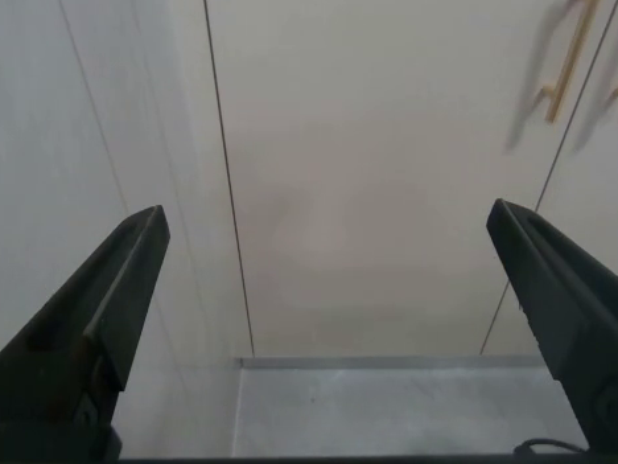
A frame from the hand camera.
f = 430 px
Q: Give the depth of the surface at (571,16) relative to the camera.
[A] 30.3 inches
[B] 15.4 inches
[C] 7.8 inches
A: B
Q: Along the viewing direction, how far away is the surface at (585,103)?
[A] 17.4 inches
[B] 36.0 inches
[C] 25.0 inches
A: A
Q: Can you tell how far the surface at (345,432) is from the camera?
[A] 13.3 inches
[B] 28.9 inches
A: B
